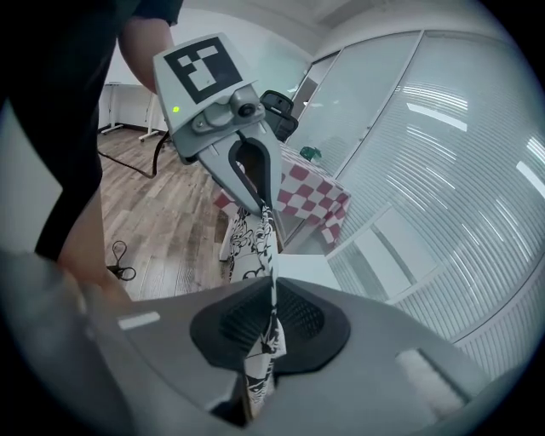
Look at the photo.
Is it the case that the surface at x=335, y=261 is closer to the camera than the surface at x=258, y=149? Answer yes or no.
No

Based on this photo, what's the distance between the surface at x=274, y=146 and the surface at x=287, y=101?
1.215 m

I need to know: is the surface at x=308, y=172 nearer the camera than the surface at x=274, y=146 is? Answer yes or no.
No

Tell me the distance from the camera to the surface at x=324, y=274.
0.544 m

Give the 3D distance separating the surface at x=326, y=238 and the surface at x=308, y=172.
0.431 m

